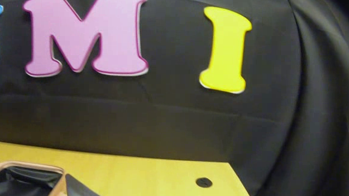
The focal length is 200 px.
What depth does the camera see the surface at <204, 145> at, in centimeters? roughly 66.1cm
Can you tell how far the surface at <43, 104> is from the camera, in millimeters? roughly 508mm
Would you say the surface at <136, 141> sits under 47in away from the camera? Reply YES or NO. YES
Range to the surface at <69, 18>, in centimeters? roughly 45.5cm
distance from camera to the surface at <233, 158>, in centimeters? roughly 69.9cm
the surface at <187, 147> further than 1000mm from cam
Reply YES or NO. NO
